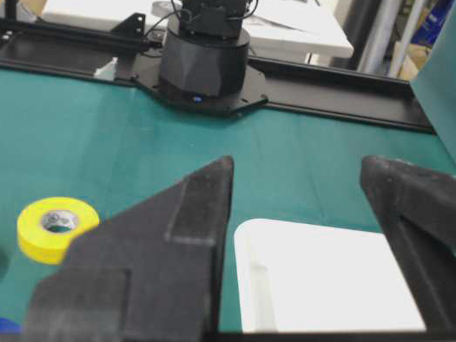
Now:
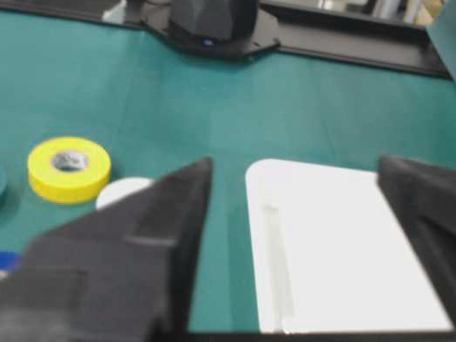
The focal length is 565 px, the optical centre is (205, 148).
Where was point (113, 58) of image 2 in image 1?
[103, 115]
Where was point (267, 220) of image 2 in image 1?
[255, 280]
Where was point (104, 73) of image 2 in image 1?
[95, 130]
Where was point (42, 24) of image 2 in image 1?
[35, 81]
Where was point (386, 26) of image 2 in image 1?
[372, 81]
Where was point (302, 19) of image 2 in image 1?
[289, 75]
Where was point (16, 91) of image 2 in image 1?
[6, 149]
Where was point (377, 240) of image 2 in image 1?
[365, 300]
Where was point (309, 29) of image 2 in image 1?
[296, 85]
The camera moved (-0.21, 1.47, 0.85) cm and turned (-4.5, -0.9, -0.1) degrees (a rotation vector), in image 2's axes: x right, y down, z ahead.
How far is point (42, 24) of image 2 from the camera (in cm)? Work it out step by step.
Match in image 1: (35, 81)
Lens distortion: small
Corrected for the turn = (35, 81) rotated by (4.5, 0.9, 0.1) degrees = (43, 36)
Shift in y = 36 - 24 = 12 px
Pixels from centre = 36 - 148 = -112 px
Depth = (focal length × move down - pixels from centre × move ahead) / shift = (565 × 1.47 - (-112) × 0.85) / 12 = (830.55 - (-95.2)) / 12 = 925.75 / 12 = 77.1 cm
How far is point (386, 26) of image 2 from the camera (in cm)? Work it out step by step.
Match in image 1: (372, 81)
Lens distortion: small
Corrected for the turn = (372, 81) rotated by (4.5, 0.9, 0.1) degrees = (384, 35)
Shift in y = 35 - 26 = 9 px, too small to triangulate
Depth by eye ≈ 93.2 cm
